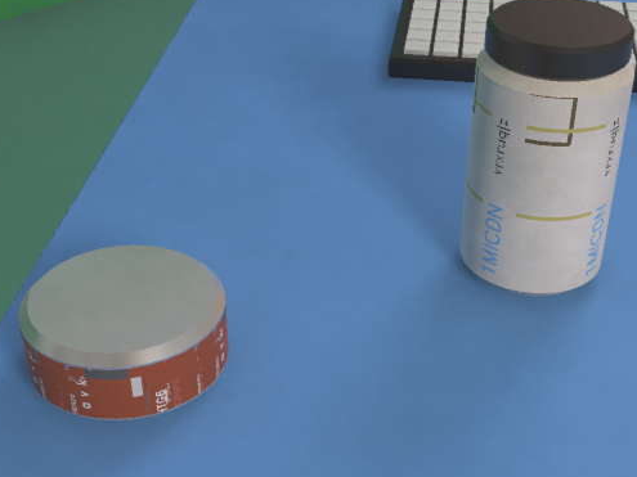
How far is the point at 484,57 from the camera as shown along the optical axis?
0.473 m

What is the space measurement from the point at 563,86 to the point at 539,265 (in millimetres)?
87

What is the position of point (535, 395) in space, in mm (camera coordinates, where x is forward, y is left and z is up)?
(447, -91, -65)

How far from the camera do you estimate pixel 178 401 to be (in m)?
0.434

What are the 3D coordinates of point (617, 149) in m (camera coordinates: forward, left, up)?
(0.474, -0.131, 0.039)

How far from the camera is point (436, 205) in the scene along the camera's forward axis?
0.578 m

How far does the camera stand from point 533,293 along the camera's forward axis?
50.1cm

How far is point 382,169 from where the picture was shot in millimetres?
611

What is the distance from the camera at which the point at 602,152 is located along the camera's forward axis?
0.466m

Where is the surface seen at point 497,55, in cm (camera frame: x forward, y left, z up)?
(45.7, -7.5, 7.7)

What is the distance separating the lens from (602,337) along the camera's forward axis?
0.480 m

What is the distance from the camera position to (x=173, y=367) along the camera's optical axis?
42.4cm

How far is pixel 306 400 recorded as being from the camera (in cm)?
44.5
